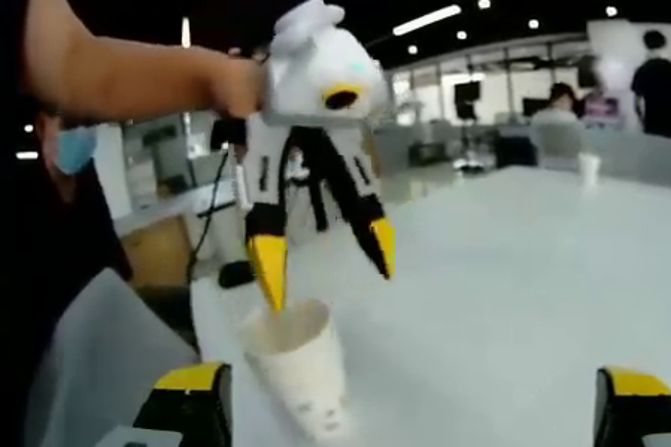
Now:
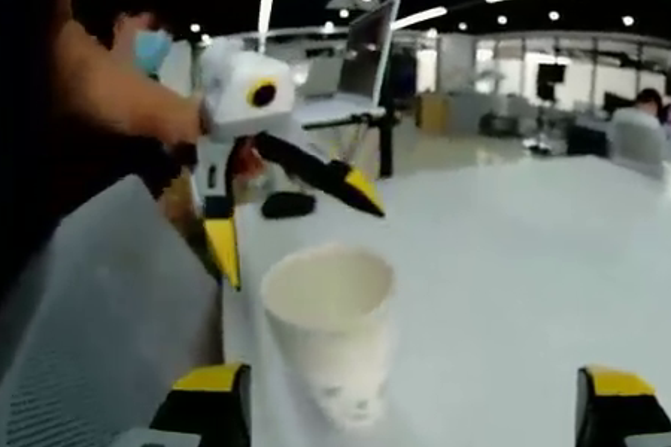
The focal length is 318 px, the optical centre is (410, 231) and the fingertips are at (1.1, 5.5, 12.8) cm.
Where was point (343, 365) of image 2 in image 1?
[312, 385]
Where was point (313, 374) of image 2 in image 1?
[288, 396]
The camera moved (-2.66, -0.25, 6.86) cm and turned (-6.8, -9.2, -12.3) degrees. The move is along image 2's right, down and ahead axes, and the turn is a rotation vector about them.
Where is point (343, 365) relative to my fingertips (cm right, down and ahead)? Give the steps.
In image 1: (312, 385)
Lens distortion: too large to triangulate
Depth by eye ≈ 14.2 cm
Right of the camera ≈ -3.3 cm
Down from the camera ≈ 6.6 cm
Offset = (right, down, depth) - fingertips = (-3.3, 6.6, 14.2) - (1.1, 5.5, 12.8) = (-4.4, 1.1, 1.4) cm
Between the fingers? maybe
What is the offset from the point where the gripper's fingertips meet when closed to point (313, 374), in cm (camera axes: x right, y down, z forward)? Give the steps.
In image 1: (288, 396)
Lens distortion: too large to triangulate
Depth by eye ≈ 14.4 cm
Right of the camera ≈ -4.9 cm
Down from the camera ≈ 7.3 cm
Offset = (right, down, depth) - fingertips = (-4.9, 7.3, 14.4) - (1.1, 5.5, 12.8) = (-6.0, 1.8, 1.6) cm
Between the fingers? no
